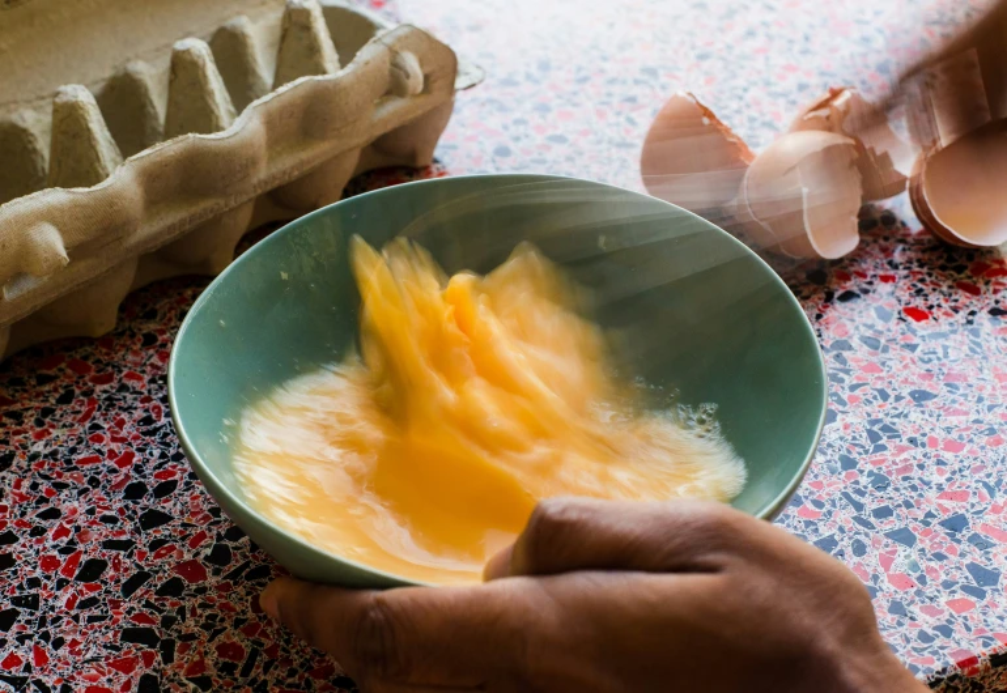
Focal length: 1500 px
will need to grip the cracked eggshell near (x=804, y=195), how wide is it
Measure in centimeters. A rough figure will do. 4 cm
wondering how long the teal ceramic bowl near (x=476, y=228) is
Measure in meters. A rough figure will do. 0.17 m
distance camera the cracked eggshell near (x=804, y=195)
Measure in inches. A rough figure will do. 19 in
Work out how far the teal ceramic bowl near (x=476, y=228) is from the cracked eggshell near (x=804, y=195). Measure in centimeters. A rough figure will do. 11 cm
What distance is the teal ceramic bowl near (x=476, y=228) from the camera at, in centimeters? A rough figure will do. 43 cm
